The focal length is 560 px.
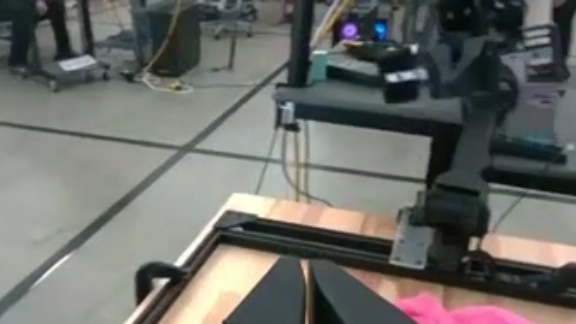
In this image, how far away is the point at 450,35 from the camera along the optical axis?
1.806 feet

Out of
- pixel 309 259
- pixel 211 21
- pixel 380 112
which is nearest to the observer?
pixel 309 259

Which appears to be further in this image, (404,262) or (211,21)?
(211,21)

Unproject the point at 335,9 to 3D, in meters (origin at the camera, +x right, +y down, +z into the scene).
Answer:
(0.113, -0.373, 1.395)

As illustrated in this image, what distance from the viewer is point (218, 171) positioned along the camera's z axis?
3.134 meters

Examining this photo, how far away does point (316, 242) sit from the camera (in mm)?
934

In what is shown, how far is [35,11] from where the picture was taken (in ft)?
14.258

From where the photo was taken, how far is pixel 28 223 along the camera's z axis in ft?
8.463

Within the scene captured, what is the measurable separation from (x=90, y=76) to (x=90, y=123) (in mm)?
1023

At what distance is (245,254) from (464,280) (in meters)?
0.340

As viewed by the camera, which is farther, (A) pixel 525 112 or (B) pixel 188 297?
(A) pixel 525 112

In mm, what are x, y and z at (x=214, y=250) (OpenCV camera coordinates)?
(-123, 147, 916)

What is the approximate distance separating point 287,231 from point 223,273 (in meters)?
0.148

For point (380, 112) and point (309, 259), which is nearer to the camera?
point (309, 259)

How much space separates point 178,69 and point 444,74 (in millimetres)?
4396

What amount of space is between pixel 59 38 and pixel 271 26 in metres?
2.417

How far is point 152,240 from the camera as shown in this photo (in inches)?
97.82

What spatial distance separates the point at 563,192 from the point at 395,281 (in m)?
0.464

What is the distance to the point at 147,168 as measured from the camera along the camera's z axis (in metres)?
3.161

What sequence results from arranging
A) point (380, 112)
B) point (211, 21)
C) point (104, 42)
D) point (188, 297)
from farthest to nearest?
1. point (211, 21)
2. point (104, 42)
3. point (380, 112)
4. point (188, 297)

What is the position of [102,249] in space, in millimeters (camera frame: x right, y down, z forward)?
(-818, 384, 2400)

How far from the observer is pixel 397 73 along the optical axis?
62.5 centimetres

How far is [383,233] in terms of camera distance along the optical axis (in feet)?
3.133
